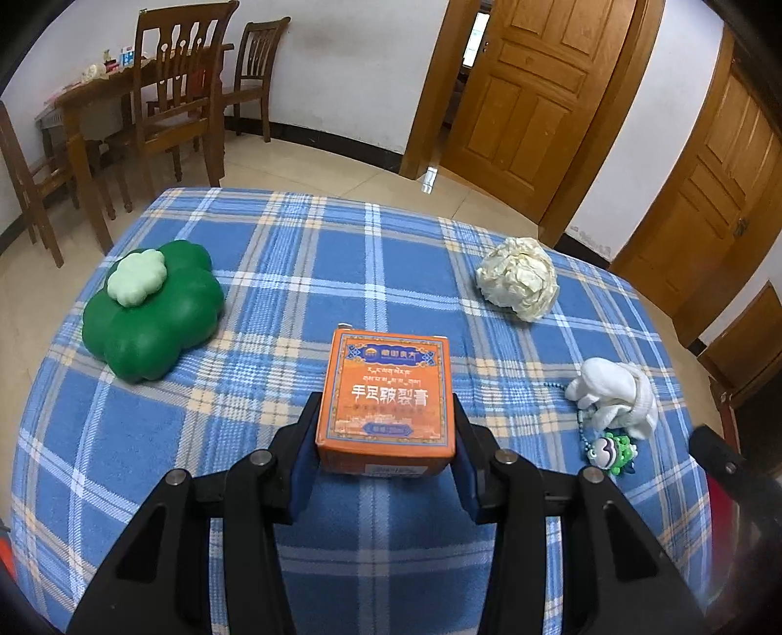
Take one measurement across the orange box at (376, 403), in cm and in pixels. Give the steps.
Physical size ≈ 4.5 cm
Edges: (322, 397), (453, 412)
Size in the image = √((453 − 322)² + (412 − 397)²) = 132 px
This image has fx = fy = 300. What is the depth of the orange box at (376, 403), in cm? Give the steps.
Depth = focal length × physical size / size in the image = 300 × 4.5 / 132 = 10.2 cm
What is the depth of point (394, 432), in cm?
9.2
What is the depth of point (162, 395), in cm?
11.7
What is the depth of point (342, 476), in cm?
11.9
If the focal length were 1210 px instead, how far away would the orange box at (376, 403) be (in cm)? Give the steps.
Depth = focal length × physical size / size in the image = 1210 × 4.5 / 132 = 41.2 cm
